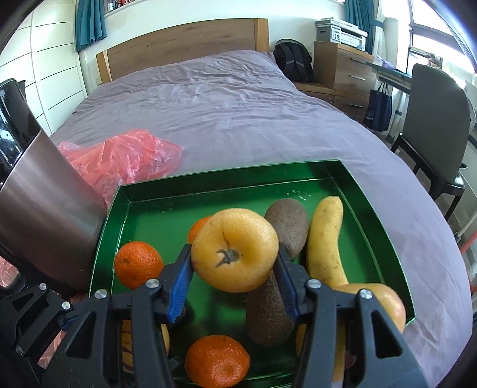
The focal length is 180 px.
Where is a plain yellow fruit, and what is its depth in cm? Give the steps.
Location: (234, 252)
Endpoints: (217, 288), (253, 211)
Size in pixels = √((253 - 217)² + (288 - 211)²) = 85 px
Actual size ≈ 4.8 cm
Distance from the camera = focal length · actual size / size in pixels = 180 · 4.8 / 85 = 10.2 cm
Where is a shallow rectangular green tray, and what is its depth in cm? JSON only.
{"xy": [158, 212], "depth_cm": 21.3}
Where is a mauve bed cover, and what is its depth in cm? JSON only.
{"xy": [232, 111], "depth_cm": 41.9}
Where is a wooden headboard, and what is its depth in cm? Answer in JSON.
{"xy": [158, 50], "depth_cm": 105.8}
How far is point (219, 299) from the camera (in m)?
0.142
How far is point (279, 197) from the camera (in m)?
0.215
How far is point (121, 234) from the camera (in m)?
0.192
